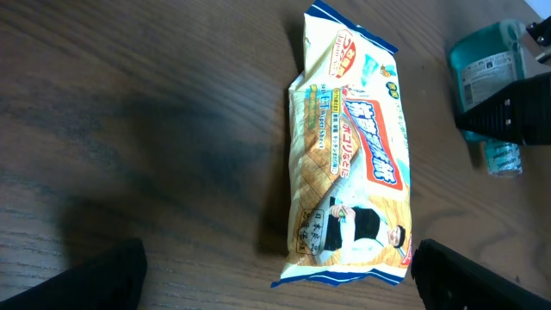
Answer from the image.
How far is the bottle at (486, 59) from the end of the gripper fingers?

36.8 cm

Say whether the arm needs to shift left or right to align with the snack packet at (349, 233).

right

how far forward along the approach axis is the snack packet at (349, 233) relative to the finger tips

6.0 cm

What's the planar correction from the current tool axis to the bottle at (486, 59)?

right 24.7 cm; up 3.0 cm

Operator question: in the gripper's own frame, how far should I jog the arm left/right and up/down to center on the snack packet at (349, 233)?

right 4.4 cm; down 4.4 cm

